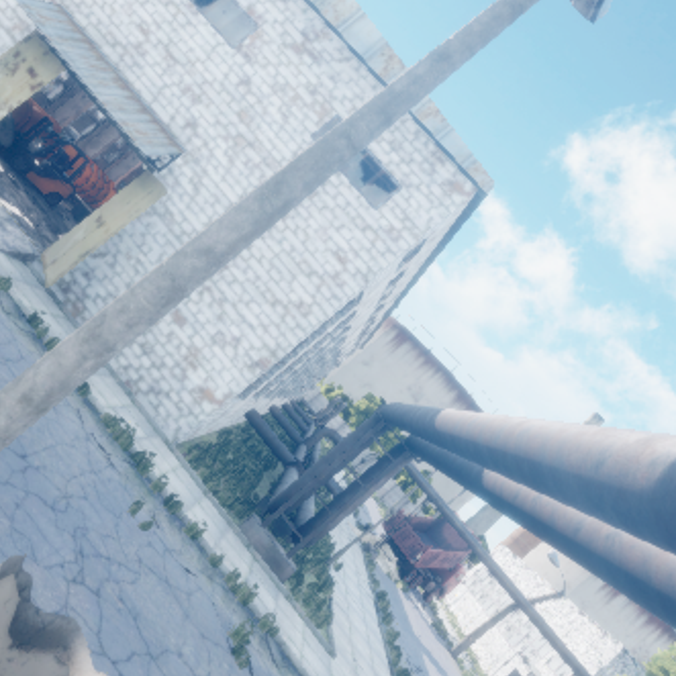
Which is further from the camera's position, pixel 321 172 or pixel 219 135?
pixel 219 135

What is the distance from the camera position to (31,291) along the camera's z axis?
53.1ft

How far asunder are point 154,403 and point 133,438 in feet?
8.77

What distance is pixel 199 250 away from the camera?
585cm

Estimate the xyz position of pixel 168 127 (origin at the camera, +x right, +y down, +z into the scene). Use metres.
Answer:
(-4.94, -6.13, 18.33)

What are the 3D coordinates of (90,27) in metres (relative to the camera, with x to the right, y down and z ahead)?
(-7.37, -9.26, 18.53)

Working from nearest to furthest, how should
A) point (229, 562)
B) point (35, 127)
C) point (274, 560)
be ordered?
point (229, 562)
point (274, 560)
point (35, 127)

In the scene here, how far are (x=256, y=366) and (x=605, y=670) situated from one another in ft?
108

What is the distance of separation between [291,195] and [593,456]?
346 centimetres

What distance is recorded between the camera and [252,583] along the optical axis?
15.2 m

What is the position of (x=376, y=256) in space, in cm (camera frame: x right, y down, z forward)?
(103, -234, 1816)

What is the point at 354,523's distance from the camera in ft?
148

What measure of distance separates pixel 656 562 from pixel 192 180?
53.0ft

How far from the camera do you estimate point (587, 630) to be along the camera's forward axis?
142ft

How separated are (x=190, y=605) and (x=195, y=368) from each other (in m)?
7.60

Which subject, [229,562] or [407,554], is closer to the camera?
[229,562]

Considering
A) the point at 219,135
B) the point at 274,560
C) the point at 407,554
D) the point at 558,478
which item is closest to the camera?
the point at 558,478

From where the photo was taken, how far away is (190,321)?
17.9 meters

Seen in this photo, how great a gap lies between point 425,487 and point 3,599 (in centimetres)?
3757

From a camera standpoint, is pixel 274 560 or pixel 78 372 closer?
pixel 78 372

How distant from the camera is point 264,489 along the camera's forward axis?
25.0m

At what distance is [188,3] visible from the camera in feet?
61.3

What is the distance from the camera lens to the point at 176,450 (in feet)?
56.3
